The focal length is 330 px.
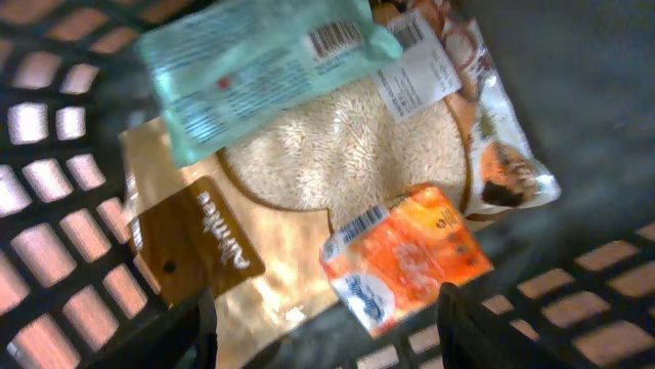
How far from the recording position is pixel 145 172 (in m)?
0.20

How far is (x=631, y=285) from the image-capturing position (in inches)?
6.32

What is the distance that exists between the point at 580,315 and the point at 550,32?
0.15 meters

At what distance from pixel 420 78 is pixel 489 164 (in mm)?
59

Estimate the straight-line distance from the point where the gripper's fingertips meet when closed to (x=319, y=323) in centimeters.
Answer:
13.3

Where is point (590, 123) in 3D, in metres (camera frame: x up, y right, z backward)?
(0.036, 0.151, -0.190)

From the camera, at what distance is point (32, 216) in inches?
6.06

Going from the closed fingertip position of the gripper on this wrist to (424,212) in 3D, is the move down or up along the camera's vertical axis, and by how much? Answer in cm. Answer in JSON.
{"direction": "up", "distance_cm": 2.1}

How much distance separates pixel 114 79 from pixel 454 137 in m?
0.19

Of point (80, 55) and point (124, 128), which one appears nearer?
point (80, 55)

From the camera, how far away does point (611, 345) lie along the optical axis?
0.14 metres

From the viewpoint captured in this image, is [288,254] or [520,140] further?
[288,254]

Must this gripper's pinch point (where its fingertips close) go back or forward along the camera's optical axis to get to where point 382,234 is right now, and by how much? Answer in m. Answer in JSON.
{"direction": "forward", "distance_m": 0.067}

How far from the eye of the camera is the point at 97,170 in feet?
0.64

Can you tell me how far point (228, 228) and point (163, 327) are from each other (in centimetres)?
13.3

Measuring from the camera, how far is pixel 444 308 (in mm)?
89

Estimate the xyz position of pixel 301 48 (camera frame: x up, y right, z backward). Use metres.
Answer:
(0.062, -0.012, -0.151)

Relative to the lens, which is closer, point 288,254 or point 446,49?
point 446,49

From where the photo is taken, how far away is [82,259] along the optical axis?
0.545 feet

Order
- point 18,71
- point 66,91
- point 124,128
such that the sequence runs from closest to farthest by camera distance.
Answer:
point 18,71, point 66,91, point 124,128

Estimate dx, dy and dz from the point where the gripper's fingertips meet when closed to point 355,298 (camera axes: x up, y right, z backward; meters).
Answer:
(-0.024, 0.015, -0.075)

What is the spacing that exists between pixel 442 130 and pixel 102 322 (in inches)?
7.77

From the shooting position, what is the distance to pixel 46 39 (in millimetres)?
145

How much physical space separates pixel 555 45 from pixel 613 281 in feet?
0.42

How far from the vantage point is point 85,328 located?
0.500ft

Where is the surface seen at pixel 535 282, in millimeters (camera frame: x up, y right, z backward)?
(-56, 120, -191)

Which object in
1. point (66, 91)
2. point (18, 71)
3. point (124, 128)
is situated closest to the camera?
point (18, 71)
